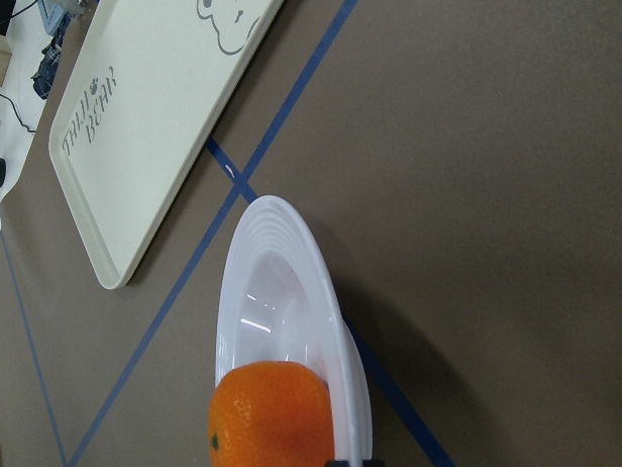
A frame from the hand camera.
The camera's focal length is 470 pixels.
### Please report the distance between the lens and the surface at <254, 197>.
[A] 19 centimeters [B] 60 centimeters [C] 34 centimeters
[C] 34 centimeters

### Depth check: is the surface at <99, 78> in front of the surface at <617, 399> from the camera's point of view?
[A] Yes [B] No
[B] No

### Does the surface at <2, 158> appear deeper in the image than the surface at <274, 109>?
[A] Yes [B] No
[A] Yes

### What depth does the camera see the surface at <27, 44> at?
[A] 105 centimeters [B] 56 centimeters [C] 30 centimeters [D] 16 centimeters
[A] 105 centimeters

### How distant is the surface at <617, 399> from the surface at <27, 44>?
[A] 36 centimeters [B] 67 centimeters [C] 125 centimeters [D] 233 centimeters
[C] 125 centimeters

